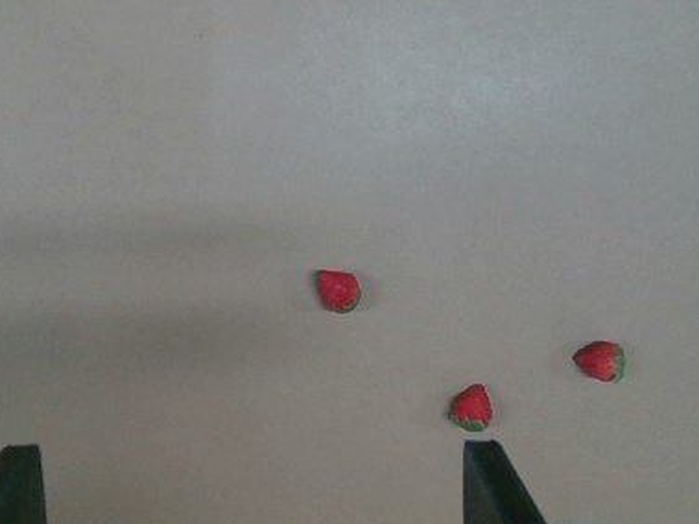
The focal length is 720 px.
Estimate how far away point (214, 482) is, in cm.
60.8
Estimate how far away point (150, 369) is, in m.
0.600
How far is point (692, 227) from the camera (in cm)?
58.2
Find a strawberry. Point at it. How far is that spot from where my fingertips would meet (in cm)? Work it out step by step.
Where the fingertips would meet: at (254, 454), depth ≈ 16.4 cm
Strawberry: at (602, 358), depth ≈ 58.4 cm
Forward = object depth − fingertip depth = 58.4 − 16.4 = 42.0 cm
Right of the fingertips ≈ 25.8 cm
Down from the fingertips ≈ 7.5 cm
Straight-line distance = √(forward² + right² + down²) = √(42.0² + 25.8² + 7.5²) = 49.9 cm
